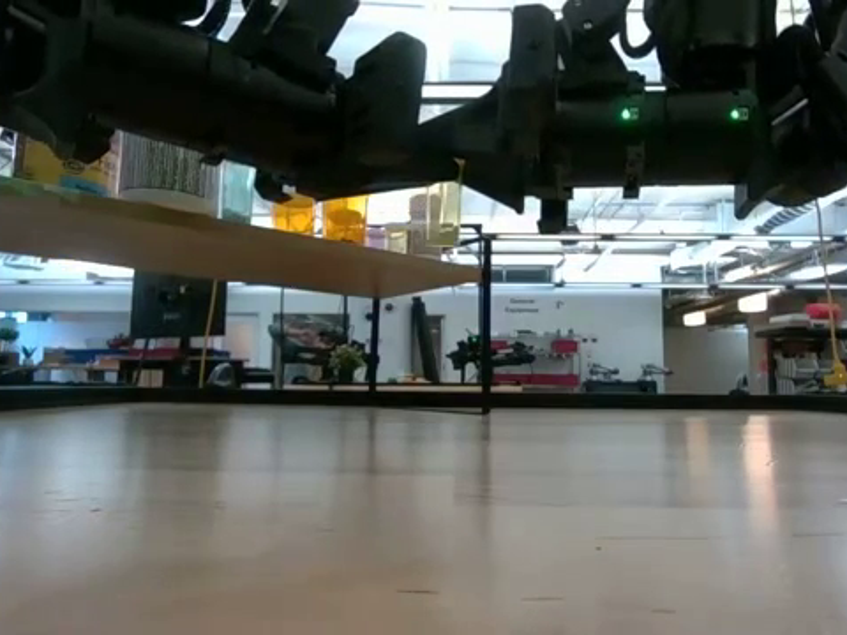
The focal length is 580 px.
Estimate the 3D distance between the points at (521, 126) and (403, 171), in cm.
7.1
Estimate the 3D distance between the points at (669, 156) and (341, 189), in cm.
19.8
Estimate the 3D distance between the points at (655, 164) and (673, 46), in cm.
7.5
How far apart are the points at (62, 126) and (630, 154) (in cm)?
28.1
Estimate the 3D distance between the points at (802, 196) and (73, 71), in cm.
39.3
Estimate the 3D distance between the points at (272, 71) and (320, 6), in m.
0.047
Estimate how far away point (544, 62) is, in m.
0.277
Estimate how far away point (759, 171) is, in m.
0.322
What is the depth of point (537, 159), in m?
0.384
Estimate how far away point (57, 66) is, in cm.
24.3
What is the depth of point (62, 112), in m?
0.244
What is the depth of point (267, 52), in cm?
28.8
